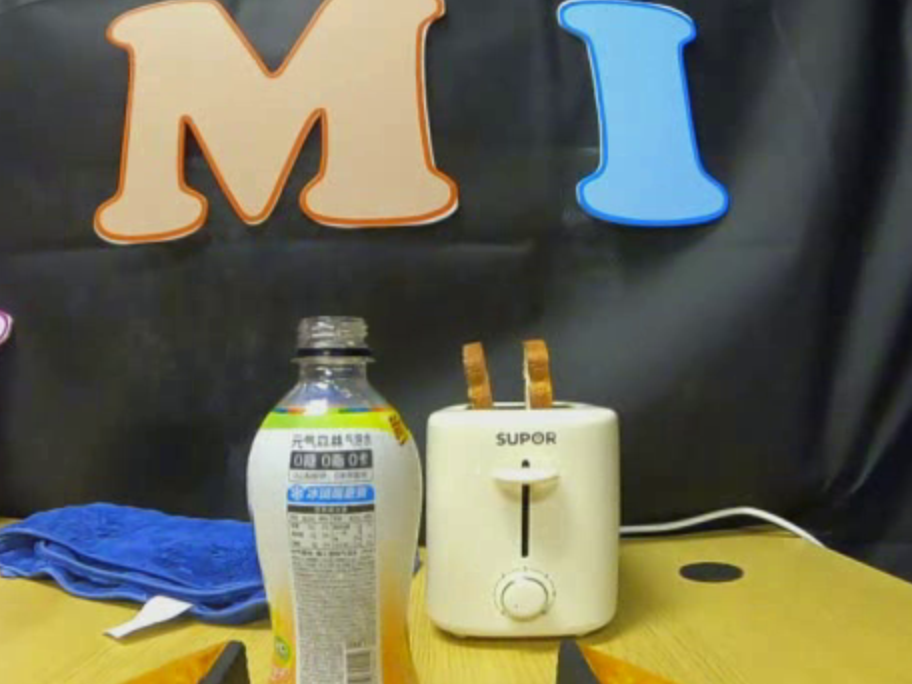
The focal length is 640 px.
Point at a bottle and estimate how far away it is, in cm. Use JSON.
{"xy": [331, 461], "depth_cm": 21.9}
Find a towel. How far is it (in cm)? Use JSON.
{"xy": [119, 551], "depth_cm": 51.6}
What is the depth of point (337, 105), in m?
0.611
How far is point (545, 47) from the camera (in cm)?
60.9
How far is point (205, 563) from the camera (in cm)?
51.1
